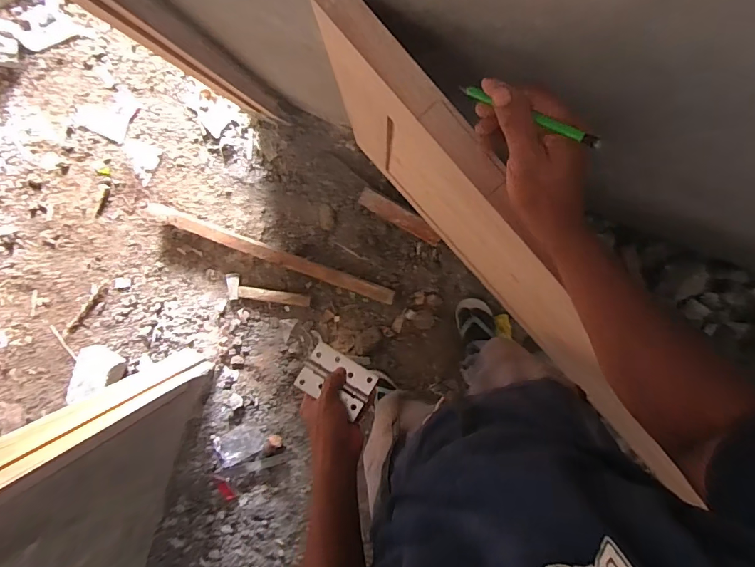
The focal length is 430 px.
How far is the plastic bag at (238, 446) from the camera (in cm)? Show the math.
Opposite edges: (215, 454), (265, 434)
True span parallel to the image plane ≈ 18.4 cm
Span in the image = sqrt((265 - 215)^2 + (454 - 434)^2) = 54 px
Distance = focal length * true span / span in the image = 430 * 18.4 / 54 = 146.5 cm
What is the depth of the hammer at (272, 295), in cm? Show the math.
Opposite edges: (227, 289), (309, 296)
True span parallel to the image plane ≈ 27.3 cm
Span in the image = sqrt((309 - 227)^2 + (296 - 289)^2) = 82 px
Distance = focal length * true span / span in the image = 430 * 27.3 / 82 = 143.2 cm
